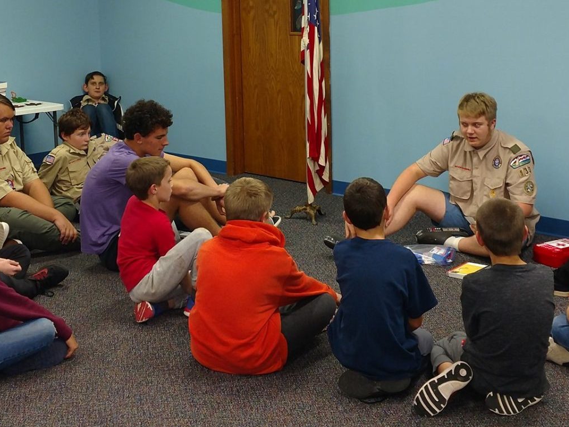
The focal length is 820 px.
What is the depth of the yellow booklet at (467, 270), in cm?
402.3
